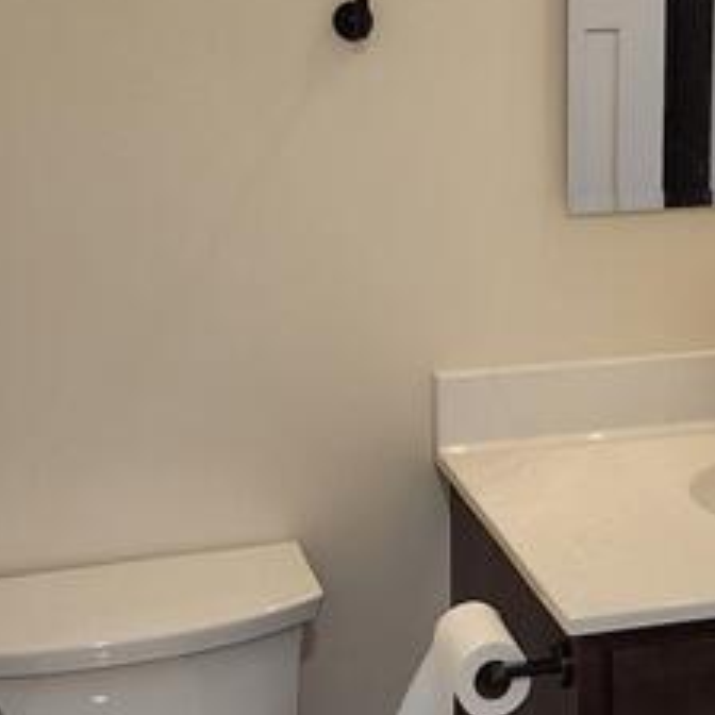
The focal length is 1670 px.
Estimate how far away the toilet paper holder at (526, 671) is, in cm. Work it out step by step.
Opposite edges: (474, 684), (571, 661)
Physical span ≈ 10.6 cm
Apparent span = sqrt((571 - 474)^2 + (684 - 661)^2) = 100 px
Distance from the camera = focal length * physical span / apparent span = 1670 * 10.6 / 100 = 177.0 cm
